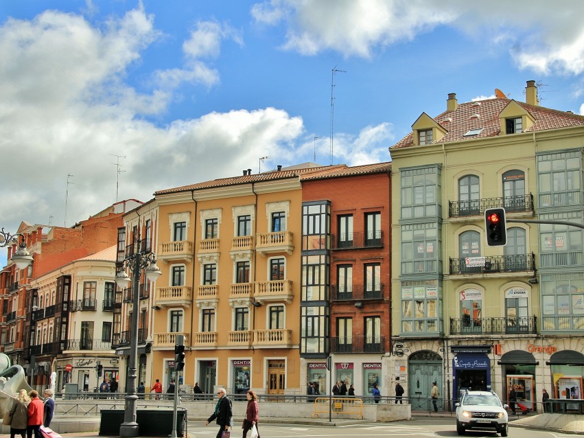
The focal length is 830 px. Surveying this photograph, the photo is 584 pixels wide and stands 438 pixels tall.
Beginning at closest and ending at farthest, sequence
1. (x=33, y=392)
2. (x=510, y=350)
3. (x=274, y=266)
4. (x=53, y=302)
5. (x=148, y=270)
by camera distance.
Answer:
(x=33, y=392) < (x=148, y=270) < (x=510, y=350) < (x=274, y=266) < (x=53, y=302)

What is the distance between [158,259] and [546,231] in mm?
24738

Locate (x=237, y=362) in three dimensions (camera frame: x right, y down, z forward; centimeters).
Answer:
(-325, 863, 5012)

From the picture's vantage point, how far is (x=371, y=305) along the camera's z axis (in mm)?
46991

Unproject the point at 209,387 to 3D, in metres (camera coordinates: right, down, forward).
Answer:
(-5.07, 10.37, 51.41)

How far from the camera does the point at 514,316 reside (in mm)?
42795

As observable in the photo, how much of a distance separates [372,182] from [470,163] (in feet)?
19.5

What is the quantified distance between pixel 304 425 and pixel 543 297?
49.7 ft

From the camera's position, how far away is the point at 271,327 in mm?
49547

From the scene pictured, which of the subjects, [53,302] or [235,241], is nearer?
[235,241]

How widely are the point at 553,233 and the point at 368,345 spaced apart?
11.9 metres

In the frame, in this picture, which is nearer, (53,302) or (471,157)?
(471,157)

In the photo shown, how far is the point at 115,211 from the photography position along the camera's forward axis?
254 ft

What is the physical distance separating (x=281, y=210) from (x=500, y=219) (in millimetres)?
30975

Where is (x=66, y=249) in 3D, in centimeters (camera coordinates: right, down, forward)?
(-2026, 275, 7564)

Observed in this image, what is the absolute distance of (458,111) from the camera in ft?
167

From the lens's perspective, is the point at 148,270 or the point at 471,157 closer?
the point at 148,270

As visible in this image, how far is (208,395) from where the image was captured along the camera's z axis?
4014cm

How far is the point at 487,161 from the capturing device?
45.0m

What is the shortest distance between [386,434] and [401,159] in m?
22.1

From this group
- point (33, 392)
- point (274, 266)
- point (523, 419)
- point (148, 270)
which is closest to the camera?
point (33, 392)

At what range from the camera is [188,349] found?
52.0 meters

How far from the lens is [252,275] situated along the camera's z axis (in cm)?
5085
